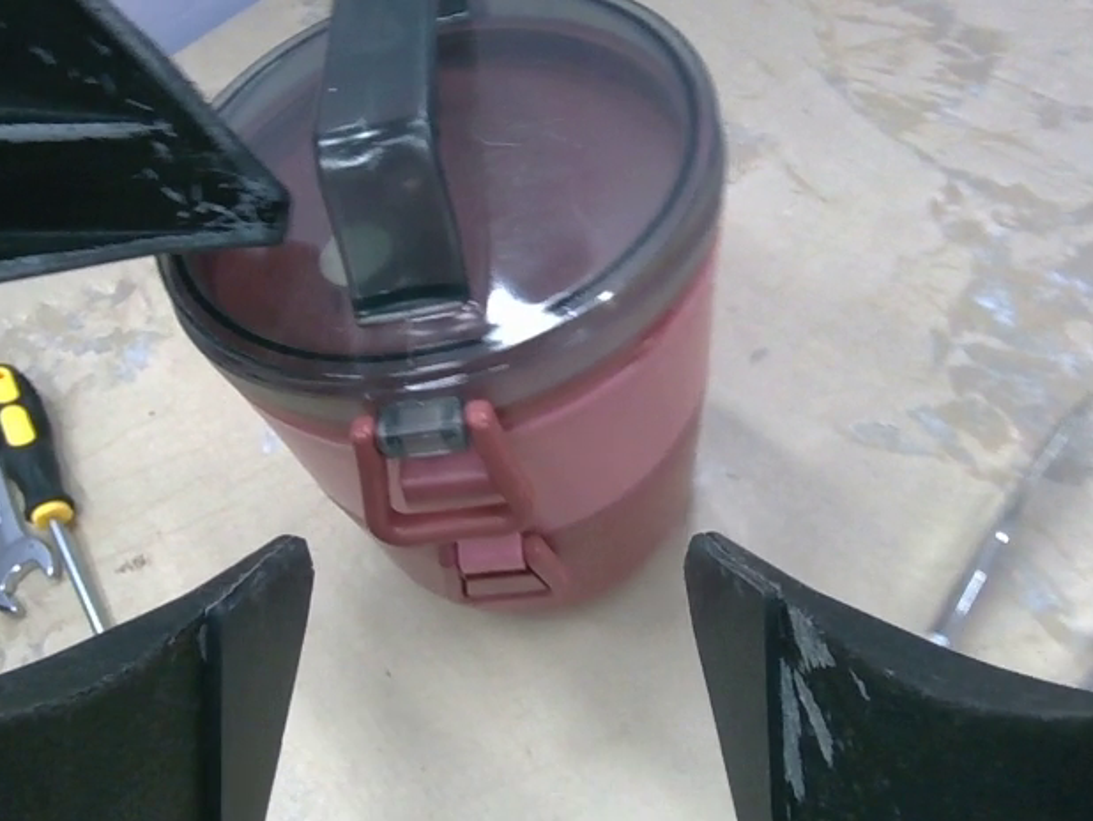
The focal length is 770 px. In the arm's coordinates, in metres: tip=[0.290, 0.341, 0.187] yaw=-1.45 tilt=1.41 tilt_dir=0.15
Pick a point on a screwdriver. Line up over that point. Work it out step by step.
Screwdriver: at (7, 402)
Where the gripper would land: (583, 752)
Offset right in the image ~ -0.276 m
Offset up in the image ~ 0.165 m
Image right, in the arm's axes = (cos(yaw), sin(yaw)) = (cos(-1.45), sin(-1.45)) = (0.121, -0.993)
Image up, in the arm's axes = (-sin(yaw), cos(yaw)) = (0.993, 0.121)
Move = offset right * image right + offset up * image up = -0.276 * (0.121, -0.993) + 0.165 * (0.993, 0.121) = (0.130, 0.294) m
Goal = tip + move = (0.290, 0.341) + (0.130, 0.294) = (0.420, 0.635) m
Length of the move = sqrt(0.130**2 + 0.294**2) = 0.321 m
Lined up before moving (within 0.02 m)? 0.321 >= 0.02, so no
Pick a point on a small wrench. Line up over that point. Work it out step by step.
Small wrench: at (18, 549)
Where the gripper would land: (583, 752)
Offset right in the image ~ -0.264 m
Offset up in the image ~ 0.097 m
Image right, in the arm's axes = (cos(yaw), sin(yaw)) = (cos(-1.45), sin(-1.45)) = (0.121, -0.993)
Image up, in the arm's axes = (-sin(yaw), cos(yaw)) = (0.993, 0.121)
Move = offset right * image right + offset up * image up = -0.264 * (0.121, -0.993) + 0.097 * (0.993, 0.121) = (0.064, 0.274) m
Goal = tip + move = (0.290, 0.341) + (0.064, 0.274) = (0.354, 0.615) m
Length of the move = sqrt(0.064**2 + 0.274**2) = 0.281 m
Lined up before moving (within 0.02 m)? 0.281 >= 0.02, so no
